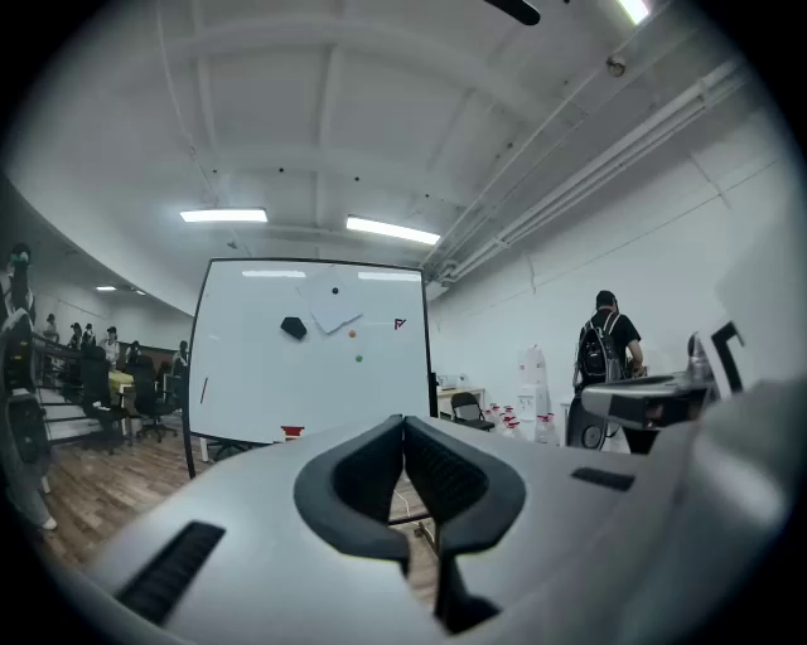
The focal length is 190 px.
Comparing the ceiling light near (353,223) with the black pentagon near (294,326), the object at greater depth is the ceiling light.
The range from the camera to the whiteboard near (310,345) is 826 mm.
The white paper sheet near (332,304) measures 225 mm across.
